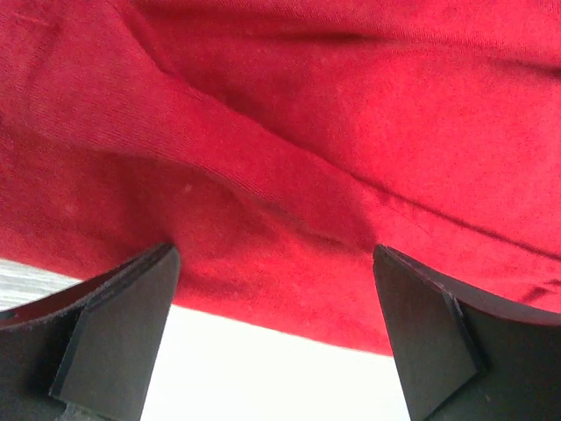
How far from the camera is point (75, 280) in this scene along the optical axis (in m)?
0.142

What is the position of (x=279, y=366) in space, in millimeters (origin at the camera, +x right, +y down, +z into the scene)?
(-1, 91, 203)

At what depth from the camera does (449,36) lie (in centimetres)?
13.6

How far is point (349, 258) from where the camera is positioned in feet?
0.577

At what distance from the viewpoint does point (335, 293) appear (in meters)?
0.187

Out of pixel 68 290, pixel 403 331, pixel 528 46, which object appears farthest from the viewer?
pixel 528 46

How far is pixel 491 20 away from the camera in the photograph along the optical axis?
13.4cm

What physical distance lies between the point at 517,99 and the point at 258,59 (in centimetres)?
14.0

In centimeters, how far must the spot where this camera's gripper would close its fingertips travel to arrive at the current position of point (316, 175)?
3.9

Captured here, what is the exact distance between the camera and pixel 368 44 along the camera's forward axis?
139 millimetres

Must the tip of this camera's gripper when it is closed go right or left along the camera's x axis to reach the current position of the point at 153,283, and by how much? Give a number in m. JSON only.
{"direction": "left", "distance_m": 0.043}

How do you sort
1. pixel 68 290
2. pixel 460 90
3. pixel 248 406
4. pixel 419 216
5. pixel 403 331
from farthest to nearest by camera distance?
1. pixel 248 406
2. pixel 419 216
3. pixel 460 90
4. pixel 403 331
5. pixel 68 290

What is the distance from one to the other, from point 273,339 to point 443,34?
169mm

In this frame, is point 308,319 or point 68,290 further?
point 308,319

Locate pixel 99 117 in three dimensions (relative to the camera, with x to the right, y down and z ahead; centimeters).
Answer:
(-5.9, -3.1, 11.1)

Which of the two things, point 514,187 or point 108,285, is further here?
point 514,187

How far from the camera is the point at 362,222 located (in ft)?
0.555

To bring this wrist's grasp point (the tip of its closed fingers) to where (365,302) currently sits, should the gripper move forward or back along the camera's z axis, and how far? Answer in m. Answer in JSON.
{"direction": "forward", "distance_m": 0.048}

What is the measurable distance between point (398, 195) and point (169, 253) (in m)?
0.117

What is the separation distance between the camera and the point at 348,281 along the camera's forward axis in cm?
18.5

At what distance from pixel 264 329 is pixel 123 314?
3.99 inches

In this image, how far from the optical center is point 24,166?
0.119 metres

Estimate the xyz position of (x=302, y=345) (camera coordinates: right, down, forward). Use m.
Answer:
(0.013, 0.079, 0.203)

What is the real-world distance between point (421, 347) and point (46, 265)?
0.137 m

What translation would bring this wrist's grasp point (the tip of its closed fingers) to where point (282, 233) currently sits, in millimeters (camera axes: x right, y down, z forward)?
(4, -8, 9)

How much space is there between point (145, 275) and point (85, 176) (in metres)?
0.046
